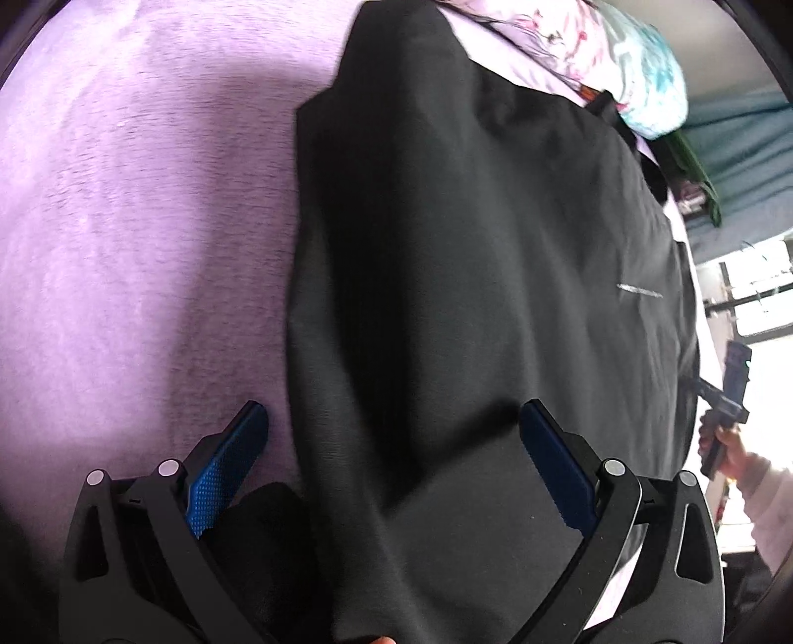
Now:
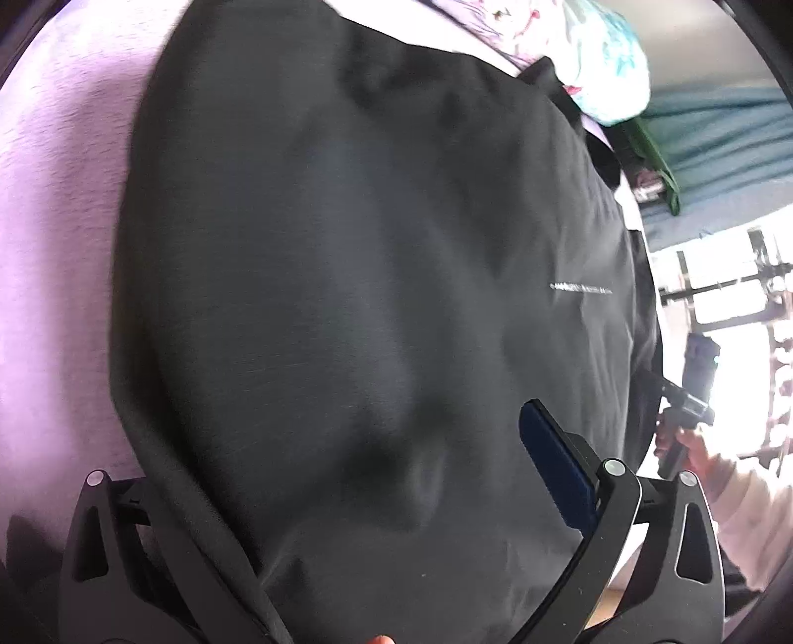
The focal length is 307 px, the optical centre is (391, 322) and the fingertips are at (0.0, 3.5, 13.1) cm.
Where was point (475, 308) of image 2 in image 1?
[569, 298]
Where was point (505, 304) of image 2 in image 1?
[588, 298]
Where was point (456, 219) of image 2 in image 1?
[557, 228]
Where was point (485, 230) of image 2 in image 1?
[575, 238]
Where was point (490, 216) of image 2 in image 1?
[578, 227]
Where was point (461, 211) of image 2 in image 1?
[560, 222]
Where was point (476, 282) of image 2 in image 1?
[569, 278]
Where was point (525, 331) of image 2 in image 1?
[601, 321]
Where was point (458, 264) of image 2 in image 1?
[559, 264]
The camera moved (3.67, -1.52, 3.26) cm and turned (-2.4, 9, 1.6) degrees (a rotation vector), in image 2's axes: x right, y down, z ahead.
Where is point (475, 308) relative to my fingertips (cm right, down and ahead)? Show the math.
Same point in image 1: (569, 298)
Lens distortion: too large to triangulate
Estimated depth ≈ 12.6 cm
Right of the camera ≈ 3.6 cm
Down from the camera ≈ -0.6 cm
Offset = (right, down, depth) - fingertips = (3.6, -0.6, 12.6) - (0.0, 3.5, 13.1) = (3.6, -4.1, -0.5) cm
Between the fingers? no
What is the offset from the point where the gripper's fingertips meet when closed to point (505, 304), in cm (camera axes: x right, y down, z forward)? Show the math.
Same point in image 1: (588, 298)
Lens distortion: too large to triangulate
Estimated depth ≈ 13.9 cm
Right of the camera ≈ 5.5 cm
Down from the camera ≈ -0.8 cm
Offset = (right, down, depth) - fingertips = (5.5, -0.8, 13.9) - (0.0, 3.5, 13.1) = (5.5, -4.3, 0.8) cm
Between the fingers? no
